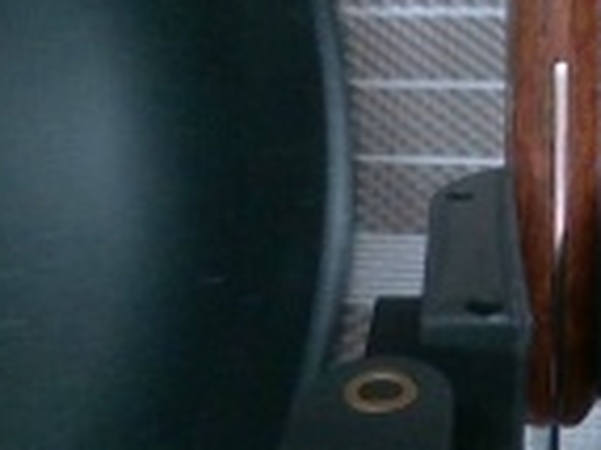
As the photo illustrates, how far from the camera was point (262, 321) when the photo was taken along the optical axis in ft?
0.395

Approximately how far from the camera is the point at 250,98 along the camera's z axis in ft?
0.428

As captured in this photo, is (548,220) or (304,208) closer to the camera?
(548,220)

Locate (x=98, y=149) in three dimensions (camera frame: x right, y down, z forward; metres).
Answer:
(-0.030, -0.012, 0.146)

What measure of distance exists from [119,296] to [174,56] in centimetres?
3.6

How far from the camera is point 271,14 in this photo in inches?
5.05

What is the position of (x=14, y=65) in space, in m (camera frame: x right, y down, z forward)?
(-0.044, -0.026, 0.155)

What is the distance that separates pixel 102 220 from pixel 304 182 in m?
0.038

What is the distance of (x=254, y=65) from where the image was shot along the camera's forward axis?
0.130 m

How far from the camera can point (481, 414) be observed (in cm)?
7.6

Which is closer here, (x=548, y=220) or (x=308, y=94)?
(x=548, y=220)

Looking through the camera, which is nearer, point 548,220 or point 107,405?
point 548,220

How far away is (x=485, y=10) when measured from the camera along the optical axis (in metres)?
0.144

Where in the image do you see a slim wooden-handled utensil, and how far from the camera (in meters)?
(556, 23), 0.093 meters

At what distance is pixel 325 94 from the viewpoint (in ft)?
0.391

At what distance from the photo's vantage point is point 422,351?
2.98 inches

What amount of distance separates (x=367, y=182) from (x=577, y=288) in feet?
0.182
